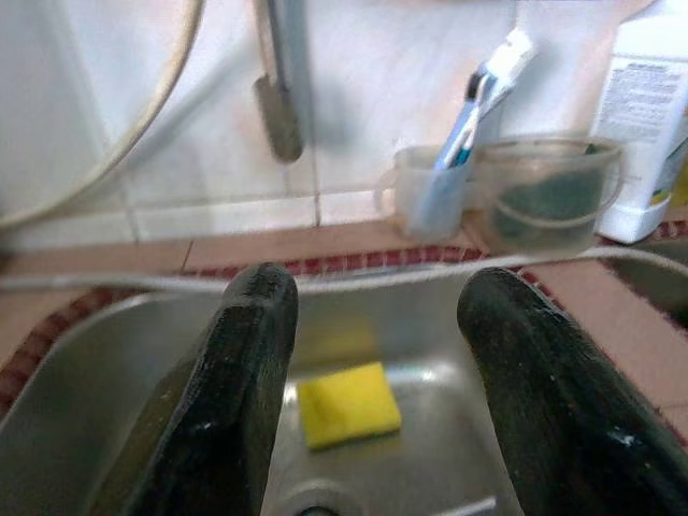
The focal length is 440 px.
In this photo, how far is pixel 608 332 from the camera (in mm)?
315

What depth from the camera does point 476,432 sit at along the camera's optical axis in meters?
0.418

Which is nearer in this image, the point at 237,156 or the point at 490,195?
the point at 490,195

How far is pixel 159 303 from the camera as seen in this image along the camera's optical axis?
15.12 inches

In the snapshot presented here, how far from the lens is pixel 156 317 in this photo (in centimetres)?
38.7

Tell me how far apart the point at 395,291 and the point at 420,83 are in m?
0.199

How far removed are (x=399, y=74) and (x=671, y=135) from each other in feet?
0.780

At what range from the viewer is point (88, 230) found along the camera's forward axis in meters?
0.432

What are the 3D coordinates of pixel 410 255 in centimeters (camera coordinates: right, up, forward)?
(6.1, 0.0, 41.2)

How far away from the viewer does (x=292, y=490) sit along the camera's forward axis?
385 millimetres

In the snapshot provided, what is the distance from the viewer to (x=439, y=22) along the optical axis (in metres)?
0.382

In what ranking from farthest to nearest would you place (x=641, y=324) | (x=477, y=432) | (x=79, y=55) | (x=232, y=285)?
(x=477, y=432) → (x=79, y=55) → (x=641, y=324) → (x=232, y=285)

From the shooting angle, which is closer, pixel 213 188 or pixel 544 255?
pixel 544 255

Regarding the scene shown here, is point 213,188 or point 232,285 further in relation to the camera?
point 213,188

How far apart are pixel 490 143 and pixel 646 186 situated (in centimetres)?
14.3

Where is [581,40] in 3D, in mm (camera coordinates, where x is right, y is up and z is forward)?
(224, 206, 407)

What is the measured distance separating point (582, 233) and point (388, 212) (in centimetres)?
18.2

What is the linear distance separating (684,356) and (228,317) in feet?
1.114

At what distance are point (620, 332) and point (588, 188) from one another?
12.1 centimetres

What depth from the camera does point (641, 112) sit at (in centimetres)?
36.4

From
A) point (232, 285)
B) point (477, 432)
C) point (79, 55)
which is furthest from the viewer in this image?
point (477, 432)

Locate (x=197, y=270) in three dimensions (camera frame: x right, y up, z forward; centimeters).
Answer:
(-13.9, -1.4, 40.0)

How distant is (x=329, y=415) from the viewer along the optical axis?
1.365ft
